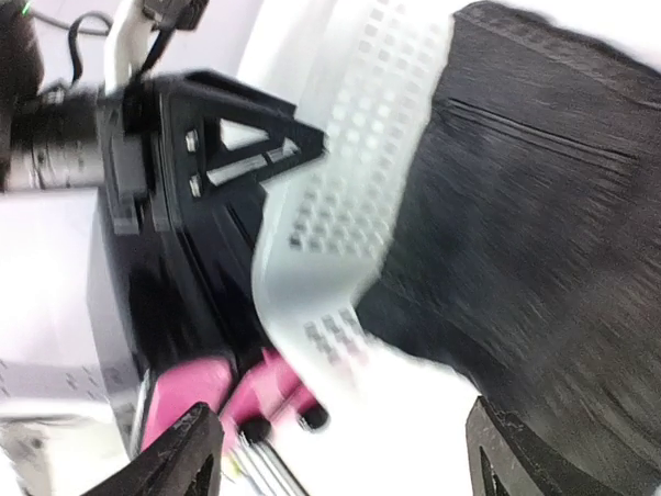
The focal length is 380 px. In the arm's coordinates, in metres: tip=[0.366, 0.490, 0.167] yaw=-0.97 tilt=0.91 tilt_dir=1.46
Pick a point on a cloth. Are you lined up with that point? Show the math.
Cloth: at (542, 273)
Going straight down, the gripper lands at: (503, 345)
Gap right in the image ≈ 0.020 m
Gap up in the image ≈ 0.037 m
Image right, in the arm's axes = (cos(yaw), sin(yaw)) = (cos(-0.97), sin(-0.97)) = (0.565, -0.825)
Image up, in the arm's axes = (-sin(yaw), cos(yaw)) = (0.825, 0.565)
Move = gap right × image right + gap up × image up = 0.020 × (0.565, -0.825) + 0.037 × (0.825, 0.565) = (0.042, 0.004) m
Goal = tip + move = (0.366, 0.490) + (0.042, 0.004) = (0.408, 0.494) m
Length of the move = √(0.042² + 0.004²) = 0.042 m
Lined up (within 0.02 m)? 0.042 ≥ 0.02, so no
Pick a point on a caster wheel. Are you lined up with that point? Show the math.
Caster wheel: at (255, 430)
Going straight down, the gripper lands at: (503, 345)
Gap right in the image ≈ -0.171 m
Gap up in the image ≈ -0.084 m
Image right, in the arm's axes = (cos(yaw), sin(yaw)) = (cos(-0.97), sin(-0.97)) = (0.565, -0.825)
Image up, in the arm's axes = (-sin(yaw), cos(yaw)) = (0.825, 0.565)
Move = gap right × image right + gap up × image up = -0.171 × (0.565, -0.825) + (-0.084) × (0.825, 0.565) = (-0.166, 0.094) m
Goal = tip + move = (0.366, 0.490) + (-0.166, 0.094) = (0.200, 0.584) m
Length of the move = √((-0.166)² + 0.094²) = 0.191 m
Lined up (within 0.02 m)? 0.191 ≥ 0.02, so no
